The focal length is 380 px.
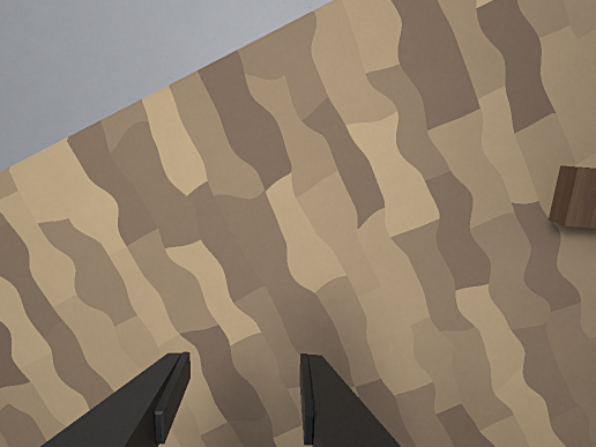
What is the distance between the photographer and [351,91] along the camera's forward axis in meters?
0.187

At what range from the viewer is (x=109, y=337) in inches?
8.66

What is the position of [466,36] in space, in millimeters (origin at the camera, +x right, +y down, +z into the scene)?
(82, -91, 181)

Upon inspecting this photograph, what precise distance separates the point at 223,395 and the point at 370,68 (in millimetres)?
202

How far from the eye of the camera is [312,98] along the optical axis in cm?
18.8

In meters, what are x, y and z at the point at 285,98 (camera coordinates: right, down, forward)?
(-0.006, -0.063, 0.188)

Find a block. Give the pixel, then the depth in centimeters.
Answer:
(588, 196), 18.7 centimeters

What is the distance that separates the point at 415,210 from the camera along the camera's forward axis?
202mm

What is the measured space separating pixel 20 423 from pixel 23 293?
3.42 inches

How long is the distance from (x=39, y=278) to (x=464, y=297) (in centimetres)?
23.9

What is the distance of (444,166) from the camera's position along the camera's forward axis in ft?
0.643

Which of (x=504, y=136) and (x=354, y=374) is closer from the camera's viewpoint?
(x=504, y=136)

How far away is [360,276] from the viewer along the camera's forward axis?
0.211 m

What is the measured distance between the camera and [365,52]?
18.3 centimetres

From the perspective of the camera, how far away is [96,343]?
22.1 cm

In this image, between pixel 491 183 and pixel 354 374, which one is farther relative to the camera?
pixel 354 374

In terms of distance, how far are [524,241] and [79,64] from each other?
1152 mm
